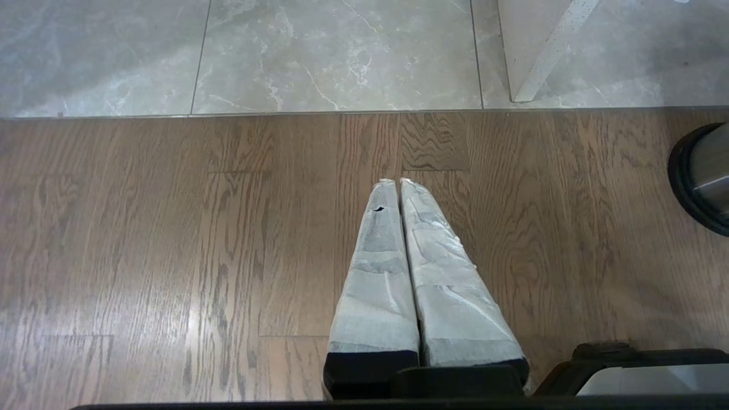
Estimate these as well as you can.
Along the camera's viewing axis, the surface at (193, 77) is 31.9 in out.
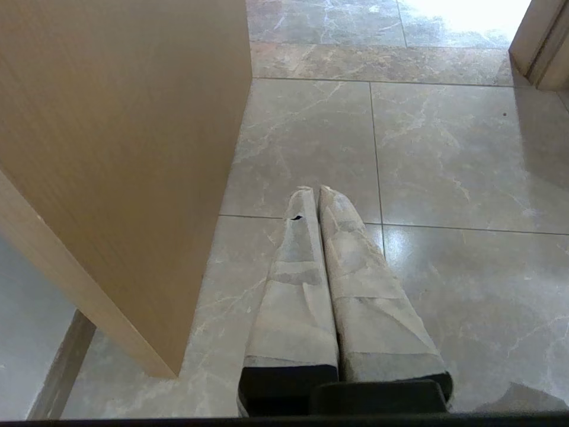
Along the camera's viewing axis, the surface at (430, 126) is 46.2 in out.
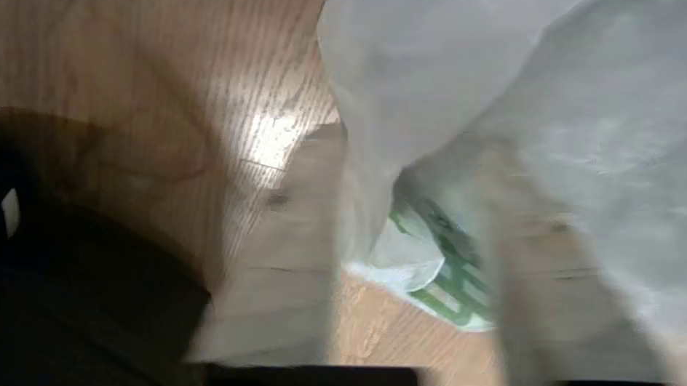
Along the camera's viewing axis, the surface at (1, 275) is 12.9 in out.
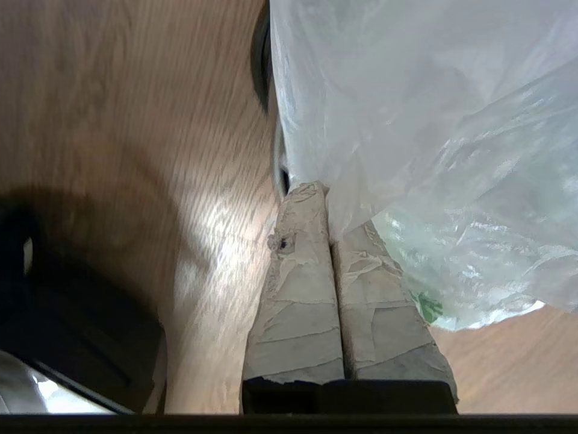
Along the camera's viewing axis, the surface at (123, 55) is 17.6 in out.
